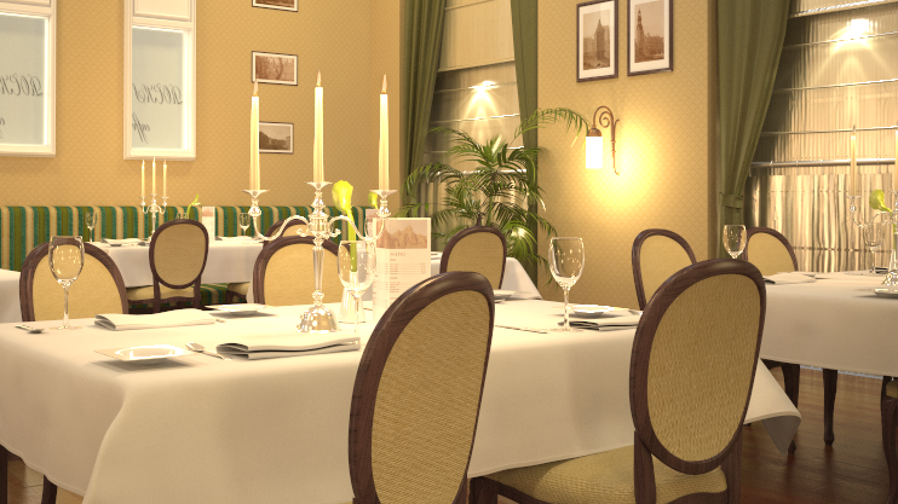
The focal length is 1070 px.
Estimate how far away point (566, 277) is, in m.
2.601
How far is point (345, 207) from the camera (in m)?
2.829
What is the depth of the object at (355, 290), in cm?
239.5
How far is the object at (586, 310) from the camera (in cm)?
297.7
